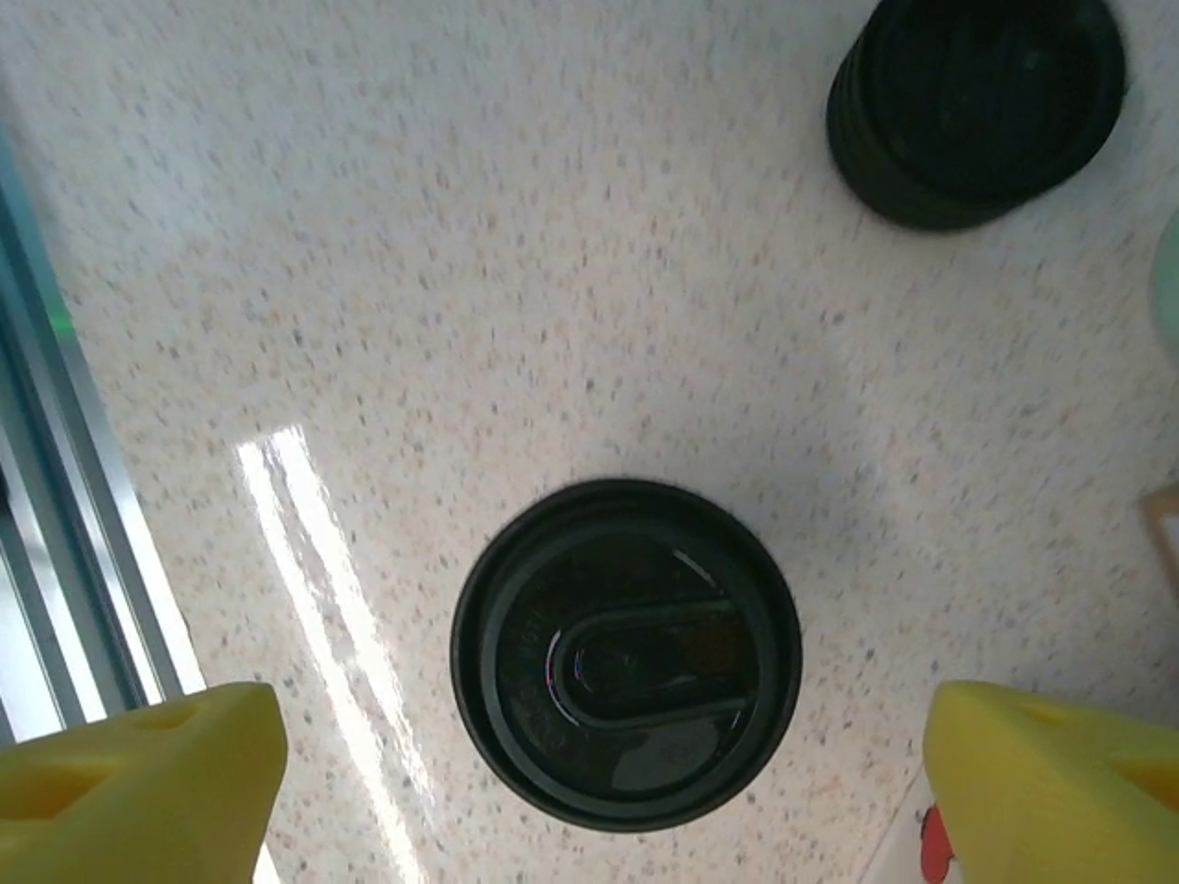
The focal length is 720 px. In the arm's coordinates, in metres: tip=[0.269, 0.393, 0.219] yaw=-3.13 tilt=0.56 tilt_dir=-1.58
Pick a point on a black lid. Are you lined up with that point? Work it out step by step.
Black lid: at (629, 643)
Where the gripper would land: (597, 628)
Gap right in the image: about 0.007 m
Gap up in the image: about -0.004 m
Image right, in the arm's axes = (cos(yaw), sin(yaw)) = (cos(-3.13), sin(-3.13)) = (-1.000, -0.012)
Image up, in the arm's axes = (-sin(yaw), cos(yaw)) = (0.012, -1.000)
Move = gap right * image right + gap up * image up = 0.007 * (-1.000, -0.012) + (-0.004) * (0.012, -1.000) = (-0.007, 0.004) m
New position = tip + move = (0.269, 0.393) + (-0.007, 0.004) = (0.262, 0.397) m
Distance to move = sqrt((-0.007)^2 + 0.004^2) = 0.008 m
Lined up (within 0.02 m)? 0.008 < 0.02, so yes
